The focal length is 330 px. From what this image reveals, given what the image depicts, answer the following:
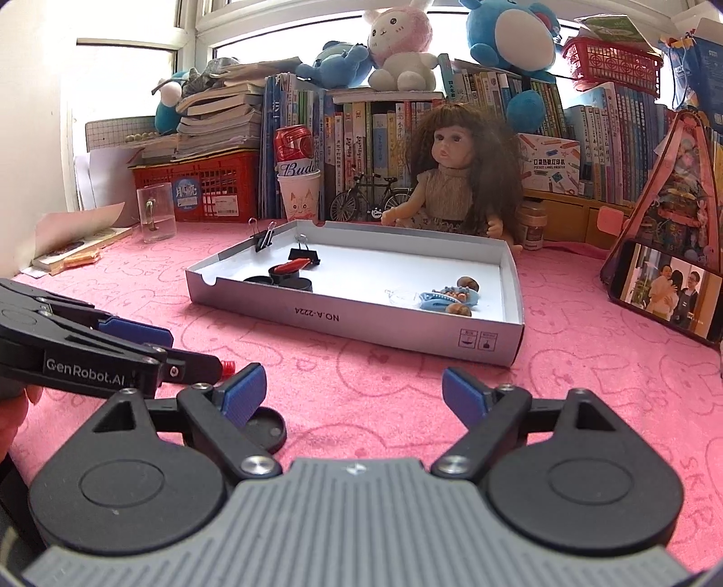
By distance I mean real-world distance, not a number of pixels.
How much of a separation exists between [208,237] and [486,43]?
0.619 meters

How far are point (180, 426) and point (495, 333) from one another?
19.6 cm

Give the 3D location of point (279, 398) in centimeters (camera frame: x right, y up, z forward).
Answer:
(-4.7, -6.8, 19.6)

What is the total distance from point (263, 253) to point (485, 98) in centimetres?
48.0

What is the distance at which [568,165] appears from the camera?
18.26 inches

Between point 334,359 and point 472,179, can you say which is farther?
point 472,179

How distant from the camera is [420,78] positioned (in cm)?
52.3

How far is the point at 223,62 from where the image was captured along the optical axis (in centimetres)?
66.0

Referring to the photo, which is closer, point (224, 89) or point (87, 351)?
point (87, 351)

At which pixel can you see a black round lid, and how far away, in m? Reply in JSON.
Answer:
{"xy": [267, 429], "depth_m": 0.169}

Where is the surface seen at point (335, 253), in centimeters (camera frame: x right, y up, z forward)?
(-2.8, 4.6, 44.9)

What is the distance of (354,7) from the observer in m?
0.614

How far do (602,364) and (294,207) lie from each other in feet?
1.684

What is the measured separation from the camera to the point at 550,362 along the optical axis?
223 millimetres

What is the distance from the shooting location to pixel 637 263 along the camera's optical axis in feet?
0.952

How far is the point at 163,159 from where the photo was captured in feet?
2.189

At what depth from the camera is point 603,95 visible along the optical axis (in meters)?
0.400

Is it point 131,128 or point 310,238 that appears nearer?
point 310,238
